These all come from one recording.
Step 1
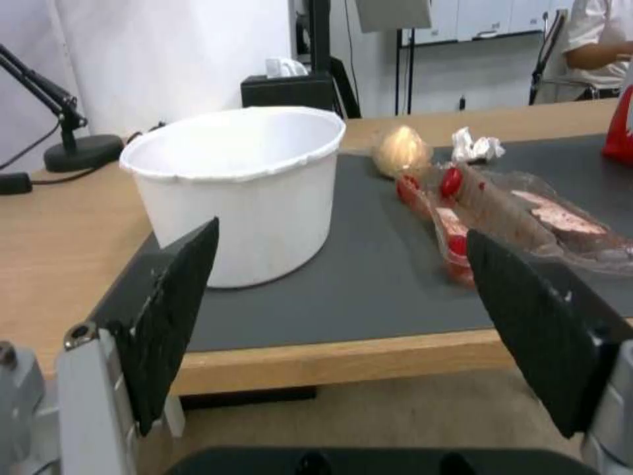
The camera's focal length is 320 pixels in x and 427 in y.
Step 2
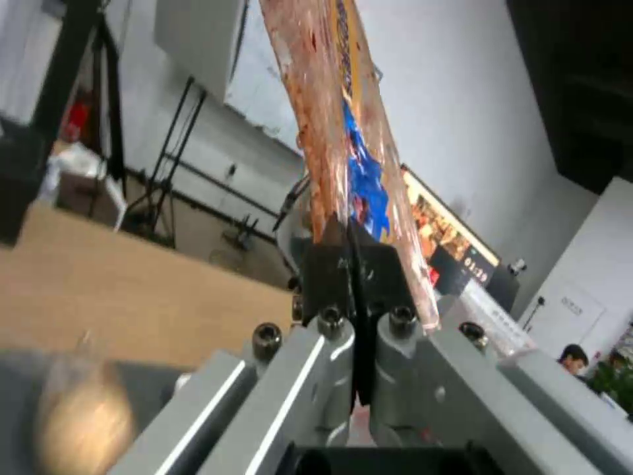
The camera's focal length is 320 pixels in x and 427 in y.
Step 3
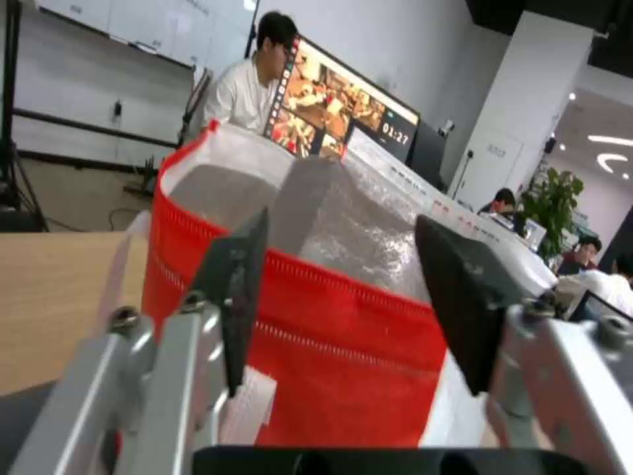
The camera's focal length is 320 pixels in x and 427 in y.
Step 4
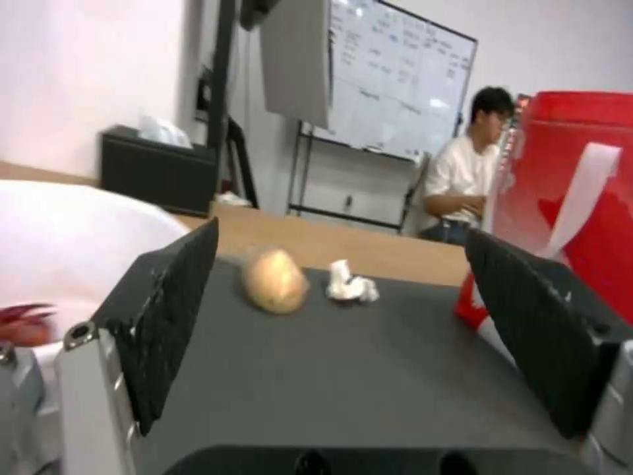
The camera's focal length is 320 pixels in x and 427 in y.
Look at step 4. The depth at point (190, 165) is 598 millimeters.
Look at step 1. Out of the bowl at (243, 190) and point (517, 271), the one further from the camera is the bowl at (243, 190).
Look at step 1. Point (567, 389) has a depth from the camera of 80 millimeters.
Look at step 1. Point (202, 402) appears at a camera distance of 1175 millimeters.
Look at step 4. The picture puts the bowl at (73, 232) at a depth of 305 millimeters.
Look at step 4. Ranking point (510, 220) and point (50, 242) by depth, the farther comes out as point (510, 220).
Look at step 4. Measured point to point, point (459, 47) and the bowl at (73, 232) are 3502 millimeters apart.
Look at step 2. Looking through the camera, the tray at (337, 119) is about 152 millimeters away.
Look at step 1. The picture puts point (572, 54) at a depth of 1727 millimeters.
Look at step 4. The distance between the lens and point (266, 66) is 1877 millimeters.
